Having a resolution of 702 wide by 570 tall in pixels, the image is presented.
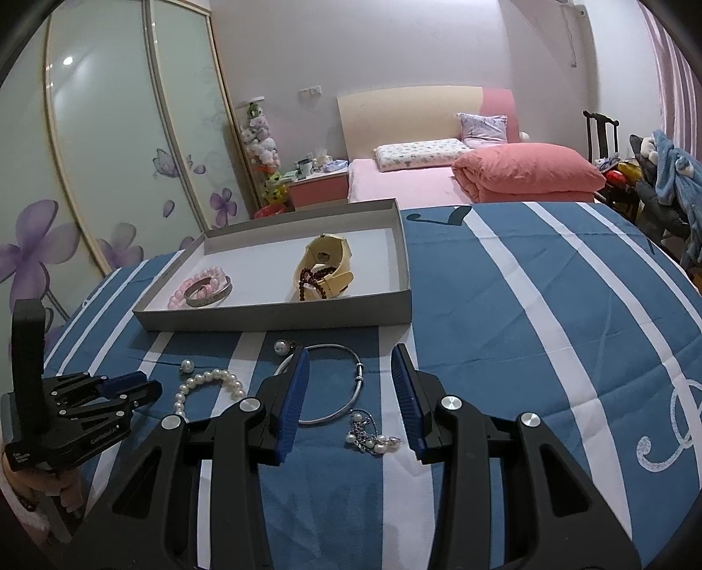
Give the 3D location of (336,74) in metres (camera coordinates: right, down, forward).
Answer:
(-0.112, -1.621, 1.624)

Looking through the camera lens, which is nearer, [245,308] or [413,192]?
[245,308]

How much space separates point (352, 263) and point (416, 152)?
5.266 ft

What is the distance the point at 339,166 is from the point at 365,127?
38.7 cm

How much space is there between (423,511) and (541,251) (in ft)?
0.959

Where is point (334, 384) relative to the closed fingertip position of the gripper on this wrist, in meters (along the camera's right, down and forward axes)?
(-0.013, 0.035, 0.055)

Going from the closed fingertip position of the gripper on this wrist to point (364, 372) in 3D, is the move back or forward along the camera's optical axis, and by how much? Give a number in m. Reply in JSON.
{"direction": "forward", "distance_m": 0.059}

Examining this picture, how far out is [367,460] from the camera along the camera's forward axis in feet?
0.442

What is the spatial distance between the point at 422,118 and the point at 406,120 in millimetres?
131

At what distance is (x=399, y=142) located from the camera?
187.9 centimetres

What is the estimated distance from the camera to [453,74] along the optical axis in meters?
1.550

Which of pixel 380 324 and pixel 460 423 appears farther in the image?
pixel 380 324

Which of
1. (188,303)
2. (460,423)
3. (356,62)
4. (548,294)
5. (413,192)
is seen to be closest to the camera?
(460,423)

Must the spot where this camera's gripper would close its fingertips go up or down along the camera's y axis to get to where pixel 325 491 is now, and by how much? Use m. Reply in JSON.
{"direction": "down", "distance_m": 0.082}

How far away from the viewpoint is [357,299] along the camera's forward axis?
0.668ft

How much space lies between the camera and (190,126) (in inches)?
50.73

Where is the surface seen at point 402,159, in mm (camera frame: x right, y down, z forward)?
(331, -804, 1588)

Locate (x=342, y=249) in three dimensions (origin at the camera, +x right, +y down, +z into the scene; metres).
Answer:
(-0.009, -0.037, 0.284)

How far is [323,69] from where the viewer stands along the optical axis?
1601mm

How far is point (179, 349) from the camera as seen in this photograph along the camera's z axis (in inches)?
9.40

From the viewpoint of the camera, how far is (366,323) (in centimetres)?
21.9

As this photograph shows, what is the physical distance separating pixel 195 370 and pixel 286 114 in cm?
219.3

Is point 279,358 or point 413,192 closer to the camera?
point 279,358

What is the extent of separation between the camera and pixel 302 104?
1.775 meters

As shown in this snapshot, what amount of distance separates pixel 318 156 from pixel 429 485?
223.2 cm

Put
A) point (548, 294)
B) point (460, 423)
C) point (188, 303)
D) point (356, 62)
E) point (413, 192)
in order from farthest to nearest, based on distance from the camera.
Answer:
point (356, 62) > point (413, 192) > point (188, 303) > point (548, 294) > point (460, 423)

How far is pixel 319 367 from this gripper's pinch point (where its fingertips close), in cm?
7.9
